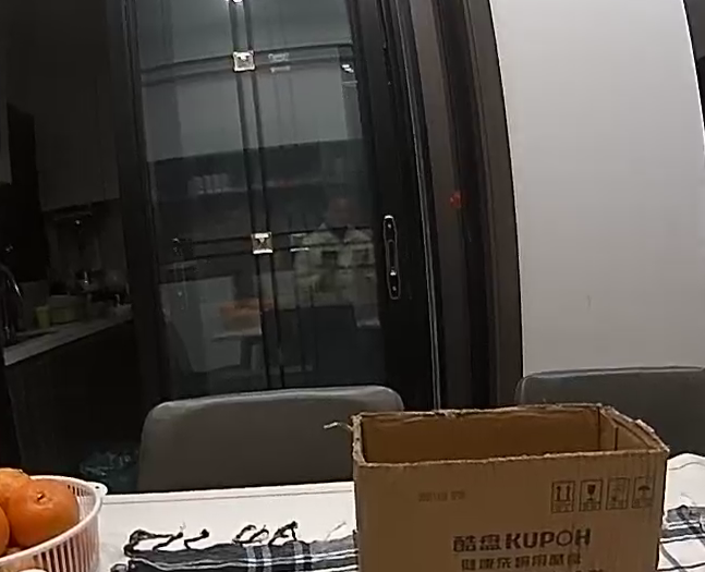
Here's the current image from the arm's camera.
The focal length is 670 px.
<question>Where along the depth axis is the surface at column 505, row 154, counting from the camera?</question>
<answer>1.67 m</answer>
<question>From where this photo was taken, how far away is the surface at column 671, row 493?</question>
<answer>0.74 m</answer>
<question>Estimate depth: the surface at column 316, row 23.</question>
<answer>1.78 m</answer>
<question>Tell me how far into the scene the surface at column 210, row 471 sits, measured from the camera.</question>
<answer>0.87 m</answer>
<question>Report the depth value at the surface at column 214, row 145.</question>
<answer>1.77 m</answer>
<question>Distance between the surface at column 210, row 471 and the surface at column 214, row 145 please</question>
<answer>1.11 m</answer>
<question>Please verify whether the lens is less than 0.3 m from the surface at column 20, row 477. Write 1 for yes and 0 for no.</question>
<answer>0</answer>
